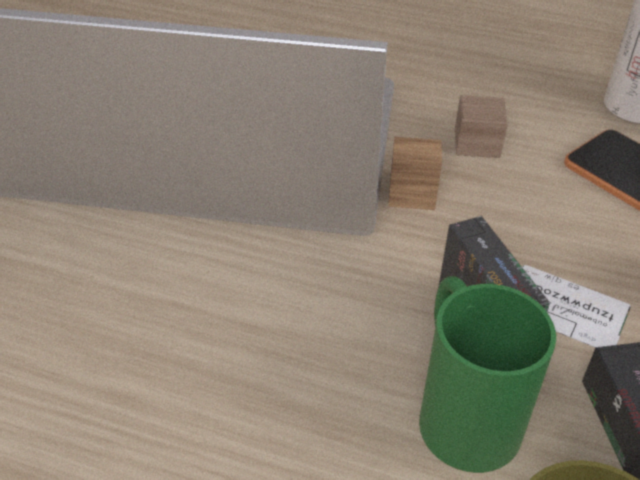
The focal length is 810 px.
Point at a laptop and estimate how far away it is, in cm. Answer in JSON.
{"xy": [193, 120], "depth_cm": 57.3}
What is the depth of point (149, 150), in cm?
61.1
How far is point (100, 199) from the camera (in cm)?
68.0
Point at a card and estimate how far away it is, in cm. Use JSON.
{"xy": [581, 310], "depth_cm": 61.6}
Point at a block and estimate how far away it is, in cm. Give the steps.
Position in the image: (415, 173)
Edges: (412, 208), (418, 138)
Size in the image = √((418 - 412)² + (208 - 138)²) = 70 px
True size ≈ 6.0 cm
Distance from the camera = focal length × true size / size in the image = 810 × 6.0 / 70 = 69.4 cm
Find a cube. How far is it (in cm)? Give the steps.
Position in the image: (480, 126)
Edges: (479, 156), (483, 97)
Size in the image = √((483 - 479)² + (156 - 97)²) = 59 px
True size ≈ 5.4 cm
Distance from the camera = focal length × true size / size in the image = 810 × 5.4 / 59 = 74.1 cm
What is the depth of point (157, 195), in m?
0.662
